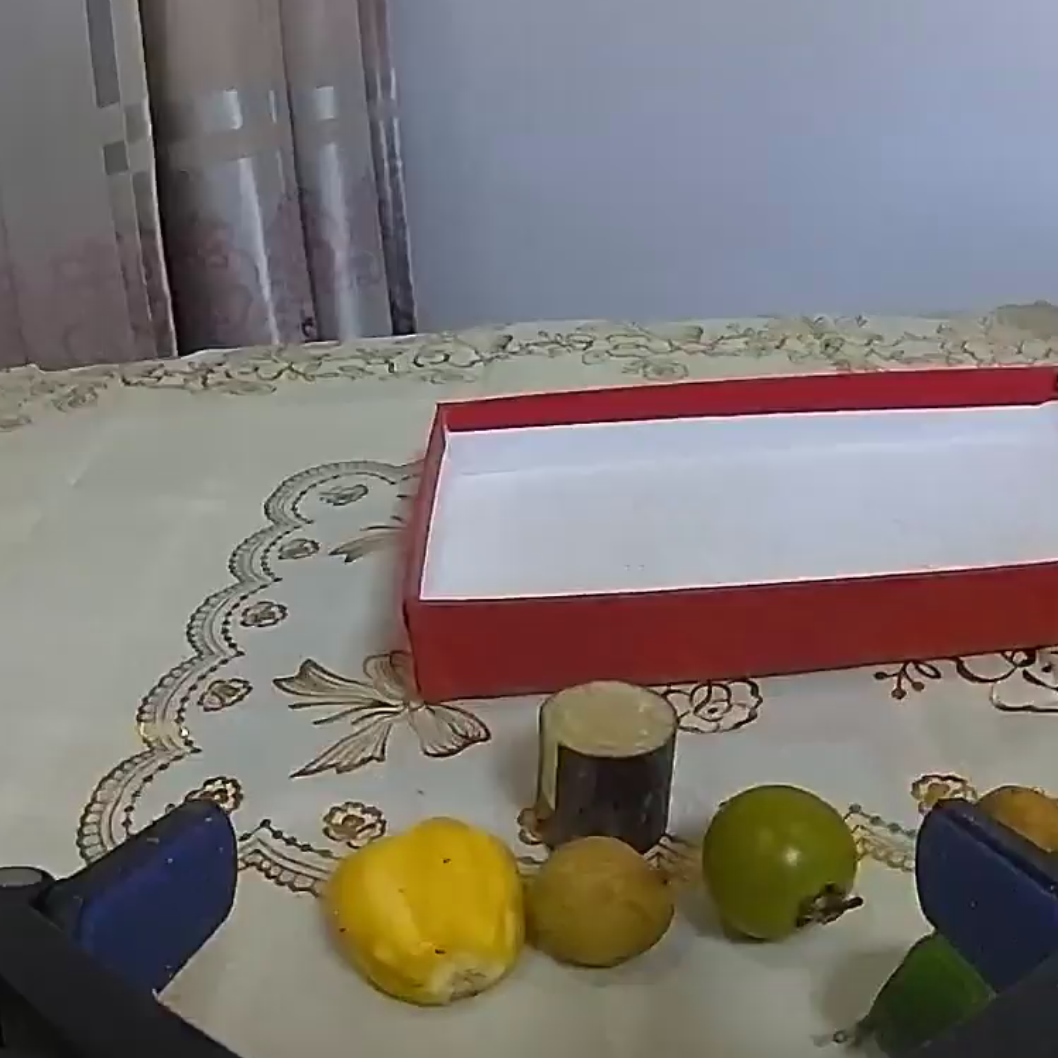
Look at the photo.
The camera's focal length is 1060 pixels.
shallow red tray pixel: (843,619)
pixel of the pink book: Not in view
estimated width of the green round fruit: 3.5 cm
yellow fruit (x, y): (430,910)
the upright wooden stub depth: 24.6 cm
